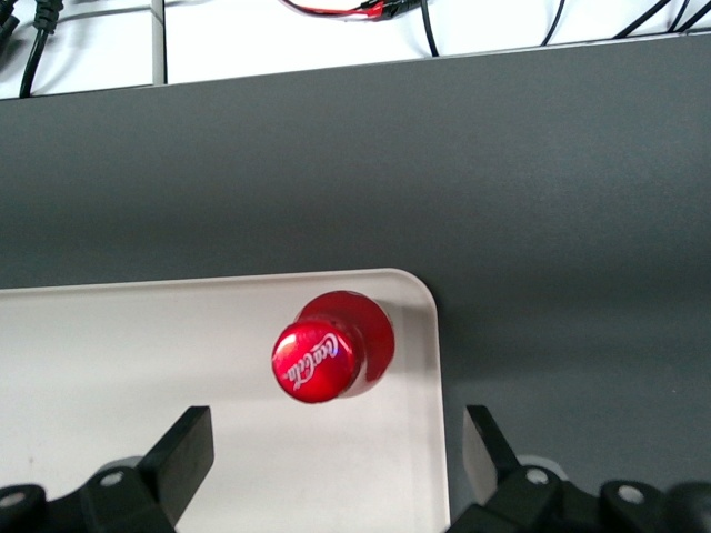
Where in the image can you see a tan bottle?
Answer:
I can't see the tan bottle here.
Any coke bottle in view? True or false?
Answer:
true
